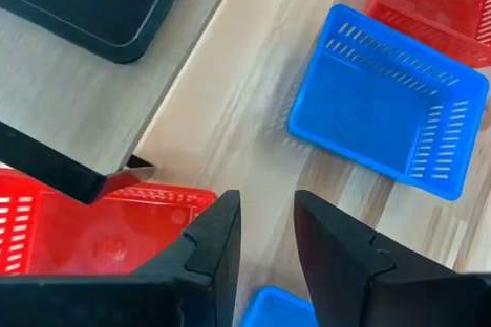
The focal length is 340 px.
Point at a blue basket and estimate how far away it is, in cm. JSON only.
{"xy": [391, 99], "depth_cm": 33.8}
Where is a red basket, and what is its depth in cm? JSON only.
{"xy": [460, 1], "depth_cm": 36.5}
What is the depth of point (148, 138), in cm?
29.1
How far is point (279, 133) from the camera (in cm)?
31.3
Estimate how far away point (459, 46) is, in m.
0.306
